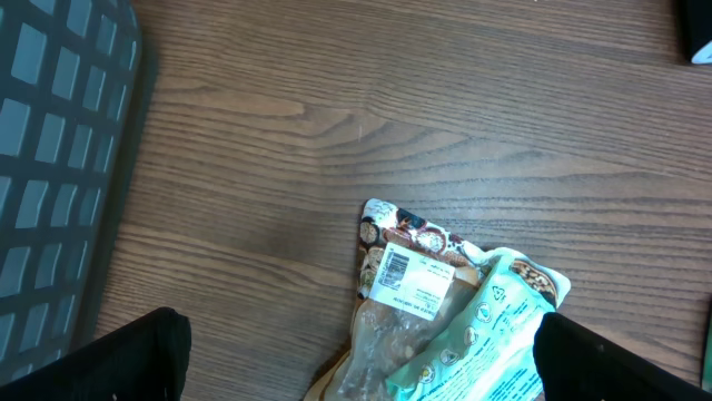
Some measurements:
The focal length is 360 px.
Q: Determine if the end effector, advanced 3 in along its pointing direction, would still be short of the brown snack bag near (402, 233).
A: yep
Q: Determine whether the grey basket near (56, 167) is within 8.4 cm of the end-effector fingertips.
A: nope
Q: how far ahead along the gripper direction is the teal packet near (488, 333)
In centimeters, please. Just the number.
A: 9.5
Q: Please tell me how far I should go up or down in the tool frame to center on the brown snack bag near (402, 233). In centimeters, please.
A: down by 5.9
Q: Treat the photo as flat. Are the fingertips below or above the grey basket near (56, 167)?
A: below
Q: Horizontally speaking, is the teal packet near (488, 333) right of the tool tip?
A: yep
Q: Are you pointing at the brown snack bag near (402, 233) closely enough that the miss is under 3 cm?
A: nope
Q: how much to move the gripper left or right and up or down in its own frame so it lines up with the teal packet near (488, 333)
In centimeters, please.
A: right by 8.2, then down by 10.1
